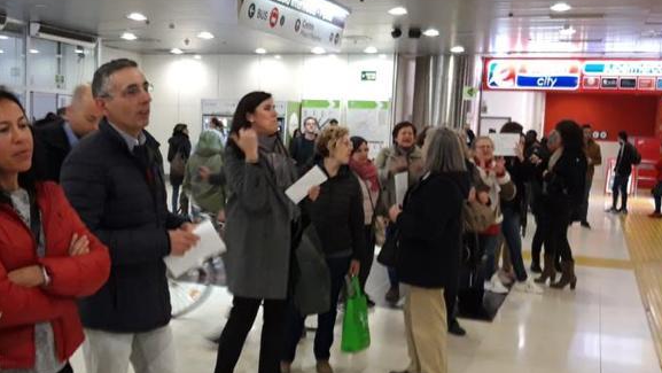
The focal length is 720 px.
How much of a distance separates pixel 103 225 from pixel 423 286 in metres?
2.21

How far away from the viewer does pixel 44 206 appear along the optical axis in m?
1.89

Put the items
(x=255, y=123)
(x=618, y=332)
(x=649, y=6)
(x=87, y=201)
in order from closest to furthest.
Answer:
(x=87, y=201), (x=255, y=123), (x=618, y=332), (x=649, y=6)

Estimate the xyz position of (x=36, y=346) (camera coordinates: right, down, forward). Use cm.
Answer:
(-74, 40, 177)

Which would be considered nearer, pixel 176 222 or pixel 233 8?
pixel 176 222

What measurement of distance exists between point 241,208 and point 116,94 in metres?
1.24

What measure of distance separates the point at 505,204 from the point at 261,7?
3.00 metres

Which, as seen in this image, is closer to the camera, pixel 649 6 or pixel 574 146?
pixel 574 146

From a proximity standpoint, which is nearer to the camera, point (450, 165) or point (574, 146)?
point (450, 165)

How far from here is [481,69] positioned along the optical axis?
55.2 ft

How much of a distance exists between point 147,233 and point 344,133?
6.66 ft

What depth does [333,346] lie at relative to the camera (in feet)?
16.6

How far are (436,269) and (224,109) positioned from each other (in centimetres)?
1490

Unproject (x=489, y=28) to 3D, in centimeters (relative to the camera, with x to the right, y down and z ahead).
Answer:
(264, -266, 1251)

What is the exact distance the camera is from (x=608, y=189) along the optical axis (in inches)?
802

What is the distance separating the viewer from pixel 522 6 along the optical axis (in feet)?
34.3

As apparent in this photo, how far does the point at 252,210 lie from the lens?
3483 mm

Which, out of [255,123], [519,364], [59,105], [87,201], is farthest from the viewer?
[59,105]

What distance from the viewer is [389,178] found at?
6066 mm

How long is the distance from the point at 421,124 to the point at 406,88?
94 centimetres

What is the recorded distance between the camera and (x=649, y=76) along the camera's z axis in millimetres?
15908

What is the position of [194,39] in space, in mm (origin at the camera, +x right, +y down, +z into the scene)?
(-2950, -3174, 15490)

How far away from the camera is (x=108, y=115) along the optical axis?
95.0 inches
